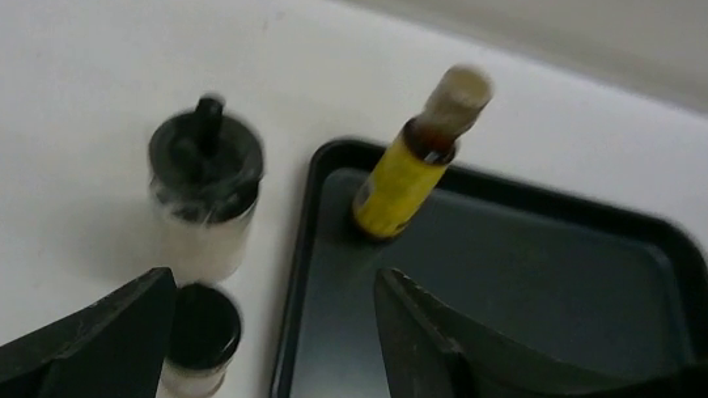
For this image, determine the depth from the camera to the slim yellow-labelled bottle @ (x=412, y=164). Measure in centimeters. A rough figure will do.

Looks like 31cm.

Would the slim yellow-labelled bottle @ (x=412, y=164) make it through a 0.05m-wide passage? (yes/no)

yes

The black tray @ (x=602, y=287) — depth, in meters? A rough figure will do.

Approximately 0.41m.

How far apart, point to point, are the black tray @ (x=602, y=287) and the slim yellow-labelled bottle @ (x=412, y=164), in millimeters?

It comes to 226mm.

